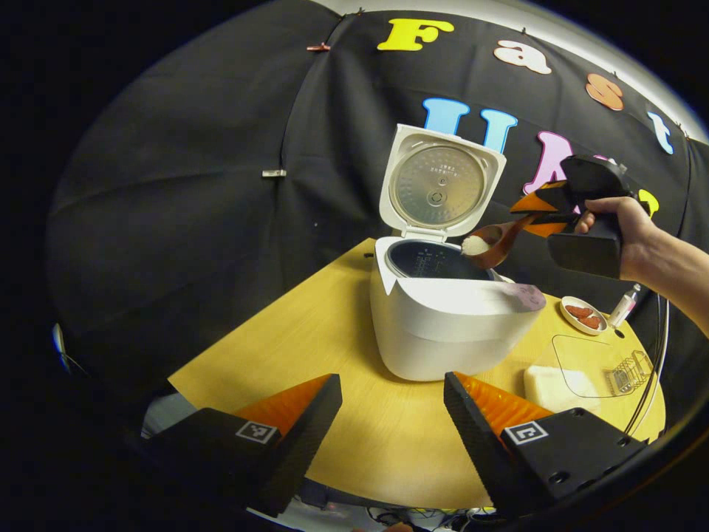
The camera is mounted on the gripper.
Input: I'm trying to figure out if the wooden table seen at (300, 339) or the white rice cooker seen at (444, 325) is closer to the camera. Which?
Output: white rice cooker
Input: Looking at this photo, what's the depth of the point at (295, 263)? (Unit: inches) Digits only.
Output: 39.0
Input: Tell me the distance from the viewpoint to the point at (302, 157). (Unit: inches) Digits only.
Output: 31.8
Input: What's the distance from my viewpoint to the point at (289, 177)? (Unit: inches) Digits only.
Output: 33.0
